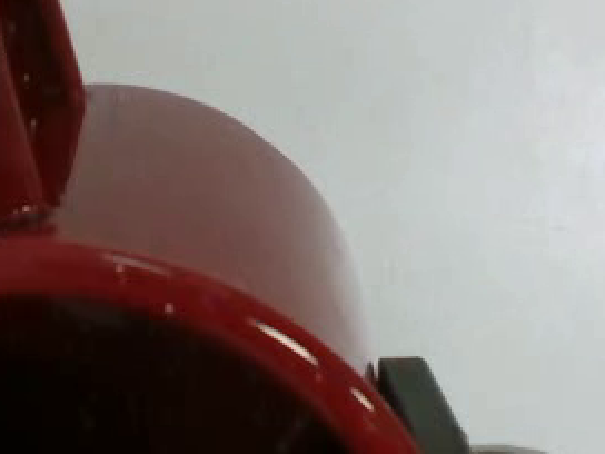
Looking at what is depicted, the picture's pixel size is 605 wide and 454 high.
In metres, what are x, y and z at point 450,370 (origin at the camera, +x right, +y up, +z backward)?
(0.031, -0.031, -0.292)

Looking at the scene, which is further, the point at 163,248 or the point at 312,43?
the point at 312,43

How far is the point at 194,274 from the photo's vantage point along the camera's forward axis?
0.437ft

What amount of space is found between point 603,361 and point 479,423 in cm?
2.9

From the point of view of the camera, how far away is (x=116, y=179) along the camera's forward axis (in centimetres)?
16.0

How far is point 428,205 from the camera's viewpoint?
28.8cm

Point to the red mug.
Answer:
[105,372]

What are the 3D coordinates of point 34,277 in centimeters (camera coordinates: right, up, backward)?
(-2.6, -0.5, -12.9)

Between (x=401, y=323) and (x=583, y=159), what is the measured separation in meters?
0.05

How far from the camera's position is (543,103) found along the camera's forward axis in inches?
11.42

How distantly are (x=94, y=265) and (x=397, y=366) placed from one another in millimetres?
72

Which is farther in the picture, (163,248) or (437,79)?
(437,79)

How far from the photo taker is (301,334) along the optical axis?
136 millimetres

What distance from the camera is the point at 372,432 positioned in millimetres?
138

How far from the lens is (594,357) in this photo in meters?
0.30

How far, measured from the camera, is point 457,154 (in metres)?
0.29

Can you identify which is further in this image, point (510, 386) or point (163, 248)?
point (510, 386)

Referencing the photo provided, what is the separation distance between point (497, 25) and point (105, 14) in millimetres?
81
